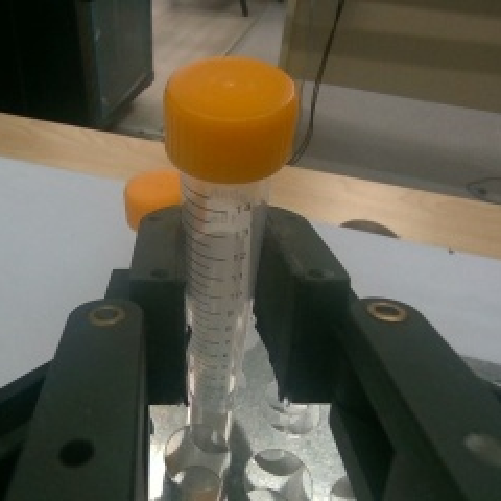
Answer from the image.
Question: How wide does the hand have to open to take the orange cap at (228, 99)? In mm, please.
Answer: 19 mm

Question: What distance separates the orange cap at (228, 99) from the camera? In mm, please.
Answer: 65 mm

